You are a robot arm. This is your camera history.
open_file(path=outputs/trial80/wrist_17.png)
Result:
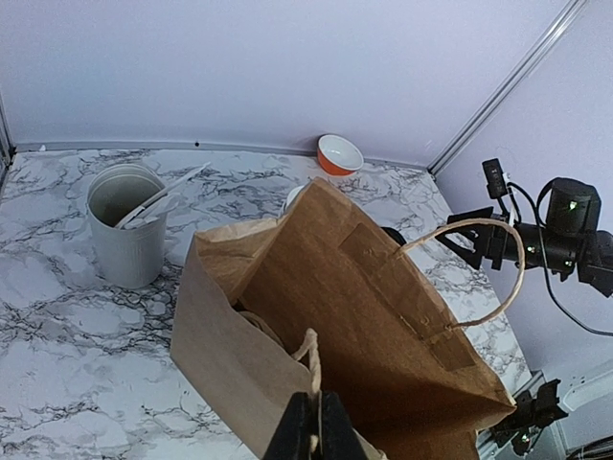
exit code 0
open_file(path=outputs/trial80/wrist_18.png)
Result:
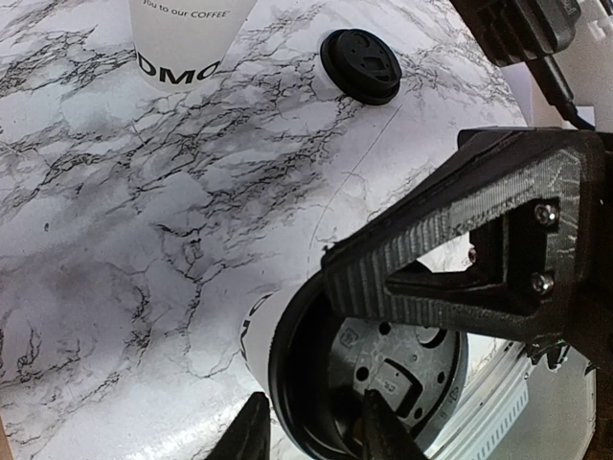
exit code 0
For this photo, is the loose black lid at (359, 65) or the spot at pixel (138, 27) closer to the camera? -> The spot at pixel (138, 27)
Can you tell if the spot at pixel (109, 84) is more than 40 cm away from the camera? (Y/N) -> N
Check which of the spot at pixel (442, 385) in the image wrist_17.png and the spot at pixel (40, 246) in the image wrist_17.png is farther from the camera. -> The spot at pixel (40, 246) in the image wrist_17.png
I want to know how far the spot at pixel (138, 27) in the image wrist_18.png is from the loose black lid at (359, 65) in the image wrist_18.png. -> 19.1 cm
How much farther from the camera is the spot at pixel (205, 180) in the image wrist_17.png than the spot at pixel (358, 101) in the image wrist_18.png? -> 32.3 cm
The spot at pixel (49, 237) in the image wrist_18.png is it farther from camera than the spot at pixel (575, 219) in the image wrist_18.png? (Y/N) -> Y
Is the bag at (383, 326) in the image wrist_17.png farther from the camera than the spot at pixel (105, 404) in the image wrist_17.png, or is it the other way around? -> The spot at pixel (105, 404) in the image wrist_17.png
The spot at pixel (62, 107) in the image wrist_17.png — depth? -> 45.8 cm
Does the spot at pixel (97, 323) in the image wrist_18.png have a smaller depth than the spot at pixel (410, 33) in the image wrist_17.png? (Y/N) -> Y
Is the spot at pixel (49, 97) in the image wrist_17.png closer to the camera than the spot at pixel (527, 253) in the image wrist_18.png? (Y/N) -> N
